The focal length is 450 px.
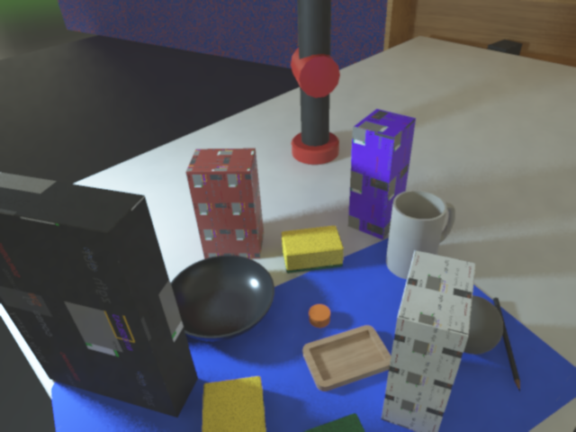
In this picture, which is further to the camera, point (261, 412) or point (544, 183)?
point (544, 183)

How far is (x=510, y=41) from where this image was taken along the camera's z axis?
1540mm

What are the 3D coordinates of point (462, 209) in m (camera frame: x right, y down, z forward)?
(0.317, -0.012, 0.815)

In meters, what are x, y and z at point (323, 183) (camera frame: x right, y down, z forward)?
(0.072, -0.066, 0.903)

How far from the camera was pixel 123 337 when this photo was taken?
44.4 cm

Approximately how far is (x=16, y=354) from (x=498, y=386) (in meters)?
1.529

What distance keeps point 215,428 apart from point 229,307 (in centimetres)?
19.2

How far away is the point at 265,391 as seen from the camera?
545 millimetres

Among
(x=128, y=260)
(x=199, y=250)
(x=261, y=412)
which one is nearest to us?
(x=128, y=260)

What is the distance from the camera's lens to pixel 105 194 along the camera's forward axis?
0.393 metres

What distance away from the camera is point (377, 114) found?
69.8 centimetres

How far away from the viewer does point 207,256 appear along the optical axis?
2.414 feet

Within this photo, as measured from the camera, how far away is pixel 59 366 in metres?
0.536

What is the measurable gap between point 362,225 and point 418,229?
15.4 centimetres

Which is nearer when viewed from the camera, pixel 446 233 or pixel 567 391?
pixel 567 391

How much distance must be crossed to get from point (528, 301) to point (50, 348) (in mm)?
629

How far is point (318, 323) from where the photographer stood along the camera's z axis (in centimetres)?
61.1
